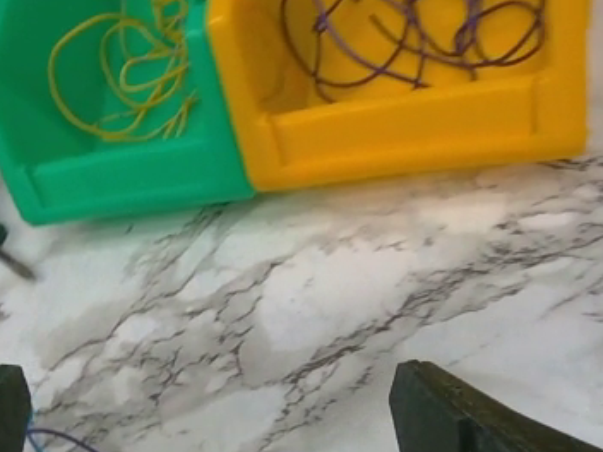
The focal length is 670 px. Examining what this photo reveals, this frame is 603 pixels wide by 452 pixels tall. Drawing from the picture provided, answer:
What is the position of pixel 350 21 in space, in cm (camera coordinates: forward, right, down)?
(32.0, 2.1, -9.2)

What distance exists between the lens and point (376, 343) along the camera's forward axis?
255 millimetres

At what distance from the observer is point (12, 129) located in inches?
11.81

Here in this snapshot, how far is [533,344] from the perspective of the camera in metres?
0.235

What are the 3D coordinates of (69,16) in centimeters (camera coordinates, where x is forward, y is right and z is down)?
(34.6, -12.0, -10.8)

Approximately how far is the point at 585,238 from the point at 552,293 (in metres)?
0.023

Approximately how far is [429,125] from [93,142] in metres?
0.188

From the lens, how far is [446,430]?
0.116 meters

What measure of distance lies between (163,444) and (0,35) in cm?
19.7

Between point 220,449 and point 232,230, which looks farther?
point 232,230

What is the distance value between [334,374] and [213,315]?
6.2cm

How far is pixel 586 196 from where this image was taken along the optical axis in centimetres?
25.2

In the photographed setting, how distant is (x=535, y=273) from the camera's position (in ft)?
0.809

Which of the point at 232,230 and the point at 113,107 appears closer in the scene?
the point at 232,230

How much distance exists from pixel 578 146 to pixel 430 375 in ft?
0.426

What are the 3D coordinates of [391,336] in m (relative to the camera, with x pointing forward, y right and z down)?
(0.255, 0.033, 0.042)

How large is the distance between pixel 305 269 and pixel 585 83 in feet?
0.396

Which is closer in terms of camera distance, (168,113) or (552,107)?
(552,107)

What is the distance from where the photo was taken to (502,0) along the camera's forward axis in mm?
297

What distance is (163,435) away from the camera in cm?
27.0

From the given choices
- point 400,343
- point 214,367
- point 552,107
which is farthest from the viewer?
point 214,367

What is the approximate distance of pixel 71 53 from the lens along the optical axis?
0.345m

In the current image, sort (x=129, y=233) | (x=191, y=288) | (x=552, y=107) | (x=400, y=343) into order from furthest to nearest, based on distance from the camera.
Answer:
(x=129, y=233) > (x=191, y=288) > (x=400, y=343) > (x=552, y=107)
